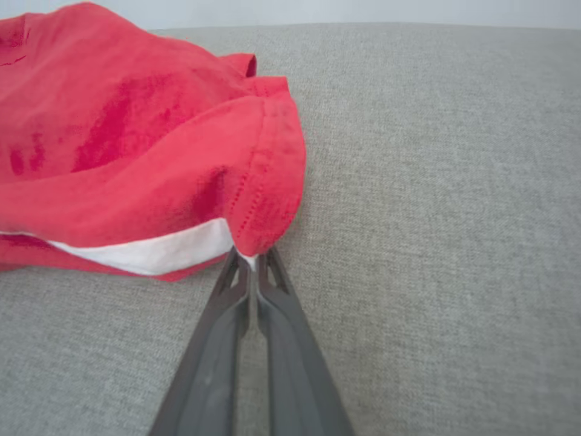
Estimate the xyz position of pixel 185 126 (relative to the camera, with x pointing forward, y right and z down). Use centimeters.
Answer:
(10.6, -3.9, -3.4)

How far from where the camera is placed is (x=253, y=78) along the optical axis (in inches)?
6.46

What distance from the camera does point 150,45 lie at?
12.7 centimetres

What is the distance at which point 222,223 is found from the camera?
0.093 meters

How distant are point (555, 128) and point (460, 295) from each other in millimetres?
116

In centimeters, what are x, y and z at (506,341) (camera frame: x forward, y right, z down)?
(10.2, 7.1, 4.0)

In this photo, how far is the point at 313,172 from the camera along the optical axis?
144 millimetres

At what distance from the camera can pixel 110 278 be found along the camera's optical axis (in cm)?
11.6

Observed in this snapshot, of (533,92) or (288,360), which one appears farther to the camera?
(533,92)

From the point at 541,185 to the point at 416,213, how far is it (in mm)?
58

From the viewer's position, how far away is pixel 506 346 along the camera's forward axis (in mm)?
101

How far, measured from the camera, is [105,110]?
0.386 ft

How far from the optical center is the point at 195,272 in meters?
0.116

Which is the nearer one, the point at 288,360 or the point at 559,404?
the point at 288,360

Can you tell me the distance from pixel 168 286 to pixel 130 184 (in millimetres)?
43

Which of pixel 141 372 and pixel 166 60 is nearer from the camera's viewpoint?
pixel 141 372

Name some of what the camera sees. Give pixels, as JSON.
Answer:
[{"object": "red hem", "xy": [263, 200]}]

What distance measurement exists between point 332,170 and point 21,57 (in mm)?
175
